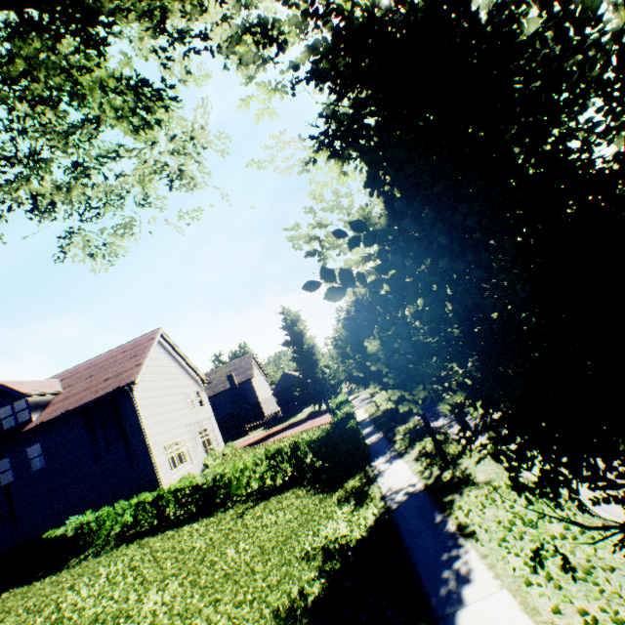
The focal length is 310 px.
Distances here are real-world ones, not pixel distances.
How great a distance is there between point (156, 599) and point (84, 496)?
46.4 ft

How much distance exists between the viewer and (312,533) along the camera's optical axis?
867cm

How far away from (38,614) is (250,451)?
16.0 m

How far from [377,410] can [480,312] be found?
2214cm

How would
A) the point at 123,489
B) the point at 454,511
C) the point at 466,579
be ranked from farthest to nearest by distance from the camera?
1. the point at 123,489
2. the point at 454,511
3. the point at 466,579

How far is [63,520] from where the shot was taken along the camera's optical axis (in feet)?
58.3

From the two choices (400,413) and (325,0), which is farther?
(400,413)

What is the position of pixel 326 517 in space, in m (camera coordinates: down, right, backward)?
(6.06, 0.42, -9.25)

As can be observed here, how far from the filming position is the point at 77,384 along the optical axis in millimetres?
21531

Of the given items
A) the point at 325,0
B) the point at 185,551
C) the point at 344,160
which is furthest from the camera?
the point at 185,551

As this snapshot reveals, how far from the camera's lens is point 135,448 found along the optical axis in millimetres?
18250

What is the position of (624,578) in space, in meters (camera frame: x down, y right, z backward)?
(3.35, 3.92, -3.93)

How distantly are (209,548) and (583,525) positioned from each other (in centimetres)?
1075

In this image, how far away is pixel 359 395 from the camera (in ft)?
128

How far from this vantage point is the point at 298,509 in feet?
34.4

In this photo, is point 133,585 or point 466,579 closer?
point 466,579

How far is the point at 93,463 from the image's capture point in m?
18.3

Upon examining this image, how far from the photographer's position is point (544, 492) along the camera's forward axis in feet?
6.49

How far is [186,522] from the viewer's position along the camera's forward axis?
41.8ft

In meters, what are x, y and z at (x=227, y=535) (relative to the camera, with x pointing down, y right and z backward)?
(7.27, -2.78, -10.18)

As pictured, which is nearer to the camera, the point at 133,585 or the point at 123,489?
the point at 133,585

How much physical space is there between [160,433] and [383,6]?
73.3 ft

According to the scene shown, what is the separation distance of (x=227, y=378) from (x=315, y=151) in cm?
4869
